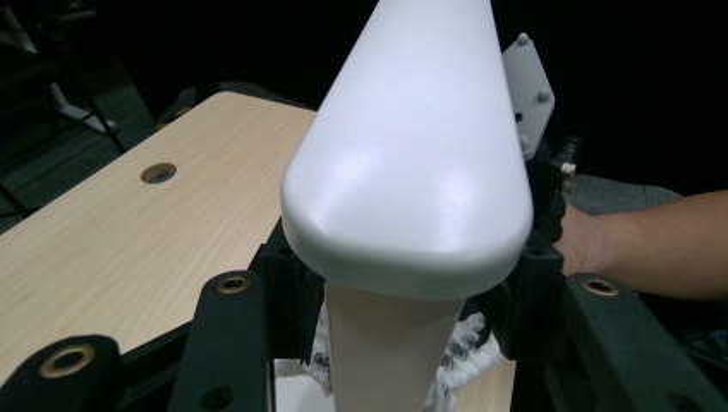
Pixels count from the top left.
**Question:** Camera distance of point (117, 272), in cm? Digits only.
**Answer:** 41.6

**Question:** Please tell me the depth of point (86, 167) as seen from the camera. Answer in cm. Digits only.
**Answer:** 148.9

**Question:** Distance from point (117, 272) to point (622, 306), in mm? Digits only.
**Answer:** 479

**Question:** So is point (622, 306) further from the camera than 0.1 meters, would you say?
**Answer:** no

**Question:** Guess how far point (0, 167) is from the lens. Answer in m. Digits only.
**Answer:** 1.479

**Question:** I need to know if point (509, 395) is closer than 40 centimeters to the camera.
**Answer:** yes

